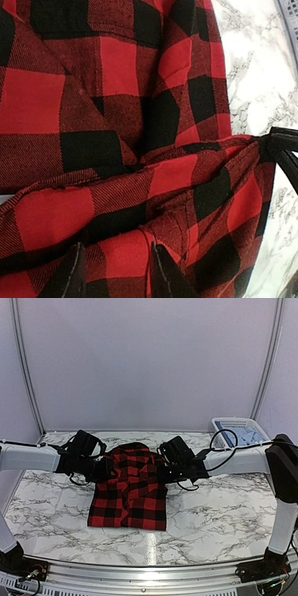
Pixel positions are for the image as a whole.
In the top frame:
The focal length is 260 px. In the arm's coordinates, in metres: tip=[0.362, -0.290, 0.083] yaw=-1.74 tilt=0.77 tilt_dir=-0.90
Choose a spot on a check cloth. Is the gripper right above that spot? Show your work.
Check cloth: at (118, 193)
Spot straight below the gripper: (78, 232)
Gap right in the image ≈ 0.023 m
Gap up in the image ≈ 0.019 m
Image right, in the arm's axes = (cos(yaw), sin(yaw)) = (cos(-1.74), sin(-1.74)) = (-0.168, -0.986)
Image up, in the arm's axes = (-sin(yaw), cos(yaw)) = (0.986, -0.168)
Move = gap right × image right + gap up × image up = 0.023 × (-0.168, -0.986) + 0.019 × (0.986, -0.168) = (0.015, -0.026) m
Target = tip + move = (0.362, -0.290) + (0.015, -0.026) = (0.377, -0.316) m
Distance to move = √(0.015² + (-0.026)²) = 0.030 m
Lined up (within 0.02 m)? 0.030 ≥ 0.02, so no
